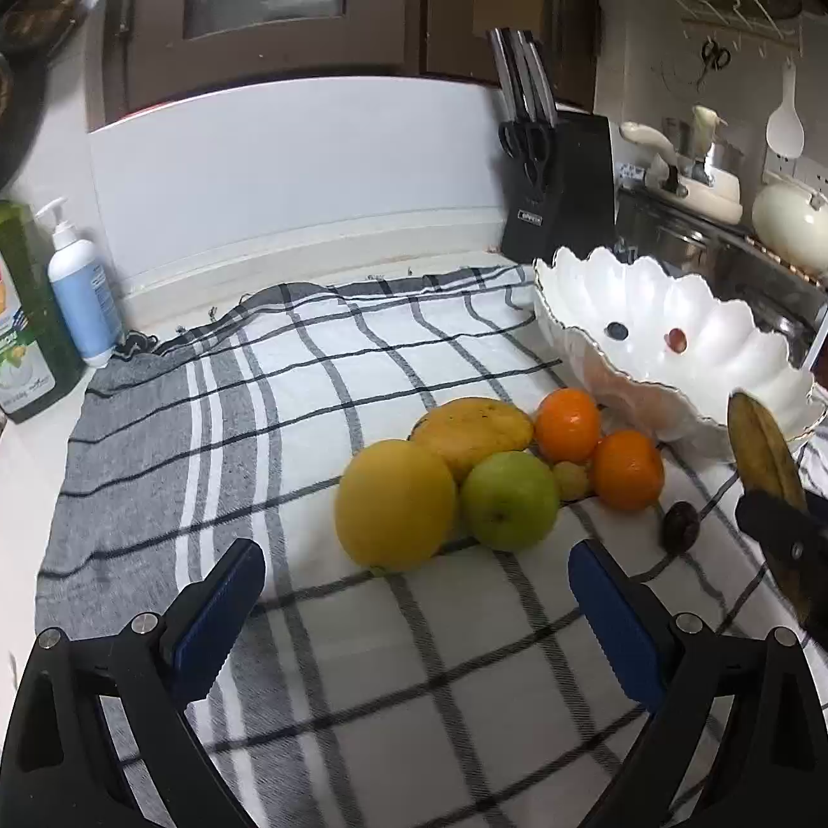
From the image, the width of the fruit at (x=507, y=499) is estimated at 4.5 cm.
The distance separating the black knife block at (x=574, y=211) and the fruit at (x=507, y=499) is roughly 42.7 cm.
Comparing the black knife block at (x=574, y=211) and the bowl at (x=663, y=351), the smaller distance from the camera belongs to the bowl.
